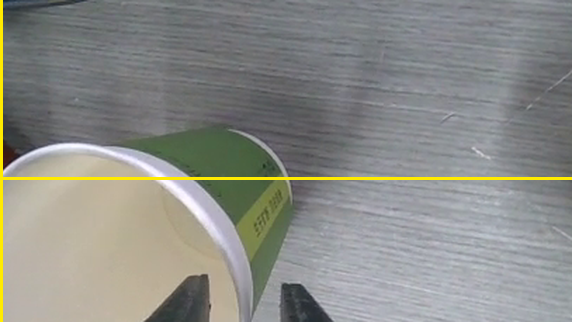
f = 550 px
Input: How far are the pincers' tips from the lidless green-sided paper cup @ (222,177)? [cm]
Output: 3.8
